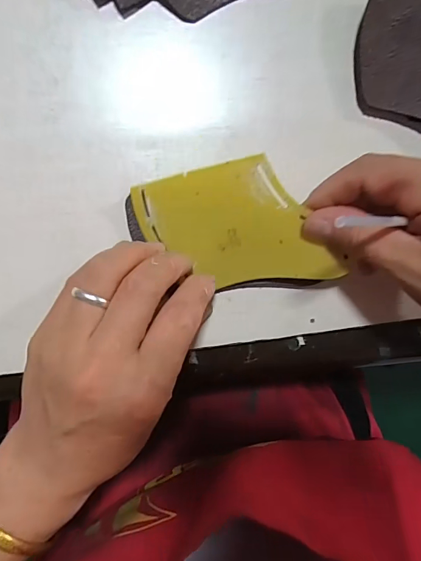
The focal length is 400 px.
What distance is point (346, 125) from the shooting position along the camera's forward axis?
0.252 meters

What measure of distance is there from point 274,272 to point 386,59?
0.143m

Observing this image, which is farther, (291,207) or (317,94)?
(317,94)

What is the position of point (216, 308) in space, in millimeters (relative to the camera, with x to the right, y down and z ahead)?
(4, 17, 250)

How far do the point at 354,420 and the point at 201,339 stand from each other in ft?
0.665

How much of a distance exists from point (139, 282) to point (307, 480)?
0.124 meters

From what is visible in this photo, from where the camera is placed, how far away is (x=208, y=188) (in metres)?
0.224

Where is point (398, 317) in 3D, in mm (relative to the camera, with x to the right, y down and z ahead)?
(123, 24, 260)

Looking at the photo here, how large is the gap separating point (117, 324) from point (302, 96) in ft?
0.604

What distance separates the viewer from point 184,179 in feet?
0.731

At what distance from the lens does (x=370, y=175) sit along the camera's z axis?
0.190 meters

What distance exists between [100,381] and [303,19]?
23.4cm

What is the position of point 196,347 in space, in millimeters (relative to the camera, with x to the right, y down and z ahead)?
(-9, 43, 251)

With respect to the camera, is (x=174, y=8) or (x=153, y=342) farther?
(x=174, y=8)

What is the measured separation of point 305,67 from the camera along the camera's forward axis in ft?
0.809

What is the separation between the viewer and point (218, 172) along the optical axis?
0.219m

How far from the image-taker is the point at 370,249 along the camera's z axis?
20.0 cm

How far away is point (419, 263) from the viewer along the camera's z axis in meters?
0.187

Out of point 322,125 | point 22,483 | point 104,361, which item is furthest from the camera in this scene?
point 322,125

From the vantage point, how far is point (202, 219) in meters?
0.230

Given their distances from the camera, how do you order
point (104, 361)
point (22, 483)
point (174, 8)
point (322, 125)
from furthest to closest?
point (322, 125), point (174, 8), point (22, 483), point (104, 361)

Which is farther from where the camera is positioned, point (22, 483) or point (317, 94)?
point (317, 94)

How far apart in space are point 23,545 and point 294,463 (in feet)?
0.472
